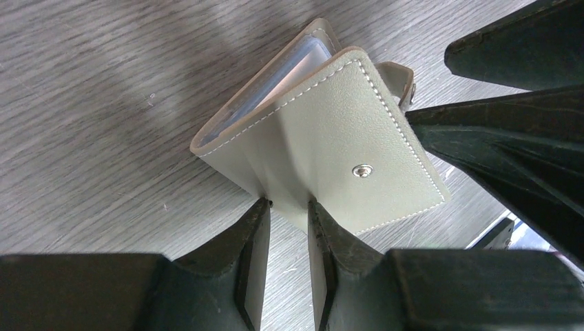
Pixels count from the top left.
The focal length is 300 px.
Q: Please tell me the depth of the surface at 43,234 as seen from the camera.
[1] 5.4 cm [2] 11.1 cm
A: 2
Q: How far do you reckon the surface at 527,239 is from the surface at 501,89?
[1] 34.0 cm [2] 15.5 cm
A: 1
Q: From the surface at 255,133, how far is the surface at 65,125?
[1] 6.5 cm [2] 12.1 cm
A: 1
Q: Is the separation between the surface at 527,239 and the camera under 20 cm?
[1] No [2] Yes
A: 1
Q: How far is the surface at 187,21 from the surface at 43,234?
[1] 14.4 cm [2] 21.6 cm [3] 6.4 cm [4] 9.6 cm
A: 4
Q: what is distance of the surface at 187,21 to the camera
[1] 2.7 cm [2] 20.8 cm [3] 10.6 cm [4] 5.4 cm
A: 3
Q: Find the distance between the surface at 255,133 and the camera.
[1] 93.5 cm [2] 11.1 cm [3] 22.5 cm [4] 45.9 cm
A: 2
